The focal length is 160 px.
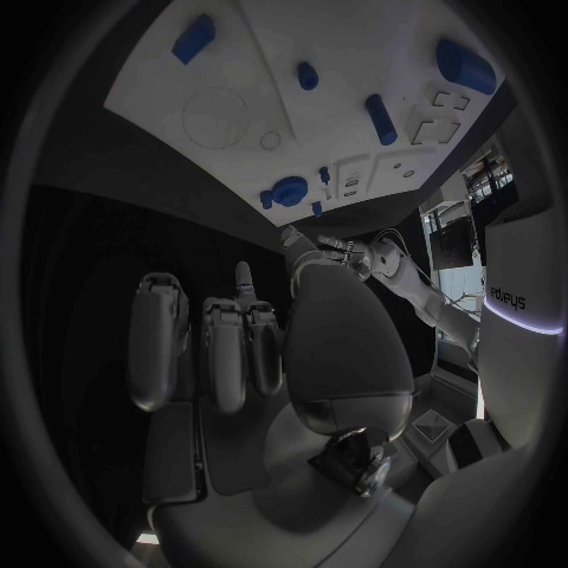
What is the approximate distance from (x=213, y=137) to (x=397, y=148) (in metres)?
0.250

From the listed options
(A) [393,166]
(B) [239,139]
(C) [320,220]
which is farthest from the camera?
(C) [320,220]

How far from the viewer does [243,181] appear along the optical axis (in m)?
0.209

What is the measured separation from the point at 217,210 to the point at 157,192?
0.371ft

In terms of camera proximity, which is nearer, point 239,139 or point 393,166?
point 239,139

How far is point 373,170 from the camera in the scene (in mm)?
217

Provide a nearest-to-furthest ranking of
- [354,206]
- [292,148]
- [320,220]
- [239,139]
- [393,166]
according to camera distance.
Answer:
1. [239,139]
2. [292,148]
3. [393,166]
4. [354,206]
5. [320,220]

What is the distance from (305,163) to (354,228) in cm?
46.6

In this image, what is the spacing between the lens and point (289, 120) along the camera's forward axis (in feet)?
0.378

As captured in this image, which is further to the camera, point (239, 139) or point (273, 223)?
point (273, 223)

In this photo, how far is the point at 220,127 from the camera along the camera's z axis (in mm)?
118

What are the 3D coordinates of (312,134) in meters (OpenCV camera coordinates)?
(0.034, -0.122, 0.133)

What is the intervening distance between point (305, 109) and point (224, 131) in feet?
0.263

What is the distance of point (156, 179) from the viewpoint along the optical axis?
0.148 meters

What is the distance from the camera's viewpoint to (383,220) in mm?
516

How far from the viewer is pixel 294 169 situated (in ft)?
0.679

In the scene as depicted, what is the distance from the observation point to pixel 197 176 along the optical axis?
0.568ft

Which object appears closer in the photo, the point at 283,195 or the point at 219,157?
the point at 219,157

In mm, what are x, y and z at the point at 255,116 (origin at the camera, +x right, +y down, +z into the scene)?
(-24, -127, 117)

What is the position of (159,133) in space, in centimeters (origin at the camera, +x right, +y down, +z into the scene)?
(-11.3, -11.3, 9.6)

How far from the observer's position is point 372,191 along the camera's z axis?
28.6 centimetres

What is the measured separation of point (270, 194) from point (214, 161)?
0.107 meters

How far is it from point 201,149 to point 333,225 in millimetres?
443
